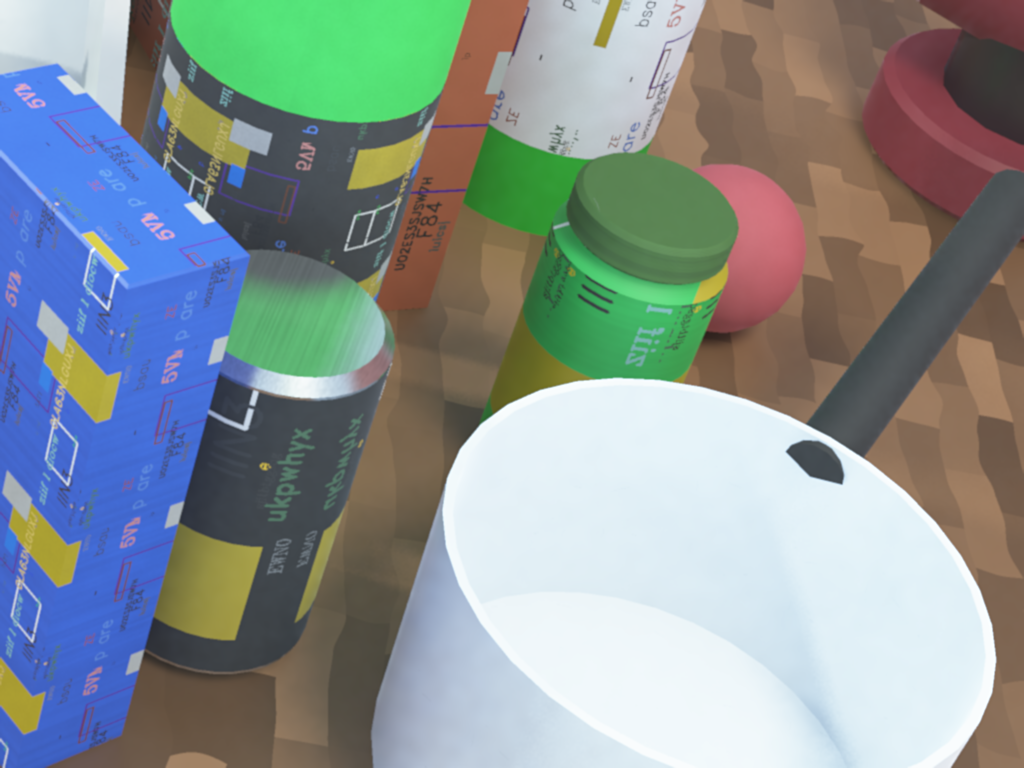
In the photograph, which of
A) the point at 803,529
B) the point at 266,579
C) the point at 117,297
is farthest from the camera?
the point at 803,529

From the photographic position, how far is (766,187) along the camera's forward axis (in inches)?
36.58

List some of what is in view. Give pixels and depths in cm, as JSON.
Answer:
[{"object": "can", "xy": [272, 466], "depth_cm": 68.3}]

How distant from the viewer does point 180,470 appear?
64.2 centimetres

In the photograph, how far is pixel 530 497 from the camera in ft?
2.526

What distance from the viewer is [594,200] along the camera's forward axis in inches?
30.86

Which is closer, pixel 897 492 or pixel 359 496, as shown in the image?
pixel 897 492

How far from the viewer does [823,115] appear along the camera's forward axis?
112.4cm

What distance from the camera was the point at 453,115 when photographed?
85.6 cm

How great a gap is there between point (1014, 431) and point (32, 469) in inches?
18.53

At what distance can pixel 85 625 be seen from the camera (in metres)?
0.660

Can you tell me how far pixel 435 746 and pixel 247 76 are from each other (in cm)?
20.4

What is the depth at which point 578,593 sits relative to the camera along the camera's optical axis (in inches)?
31.95

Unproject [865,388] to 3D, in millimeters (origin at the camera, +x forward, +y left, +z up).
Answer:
(782, -116, -1)

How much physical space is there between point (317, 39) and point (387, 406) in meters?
0.204

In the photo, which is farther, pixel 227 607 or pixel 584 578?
pixel 584 578

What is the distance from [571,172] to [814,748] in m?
0.280

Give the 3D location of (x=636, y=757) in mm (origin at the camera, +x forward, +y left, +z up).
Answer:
(633, -33, -99)
